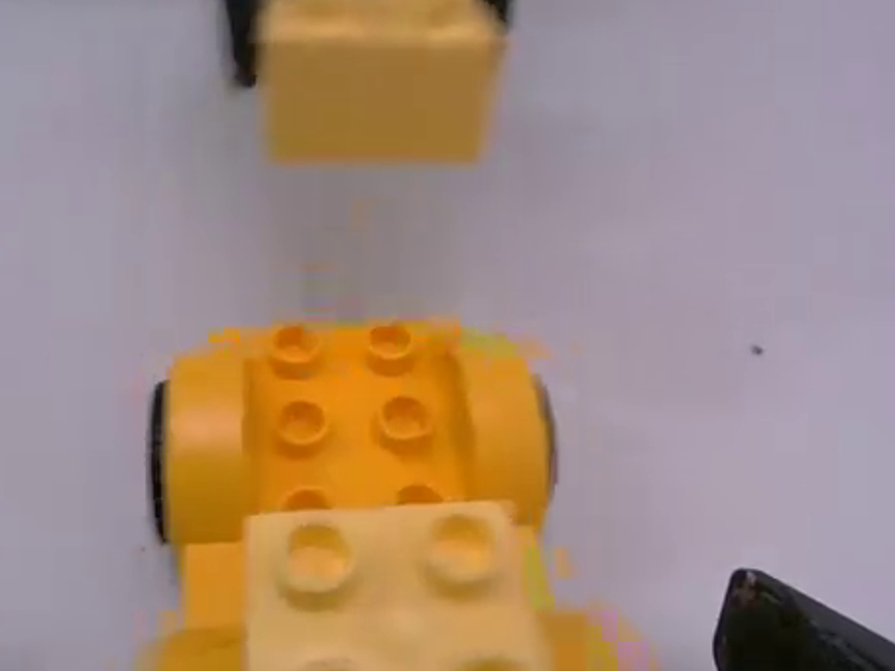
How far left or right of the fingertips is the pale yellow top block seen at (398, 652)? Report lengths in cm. Something like 0.6 cm right.
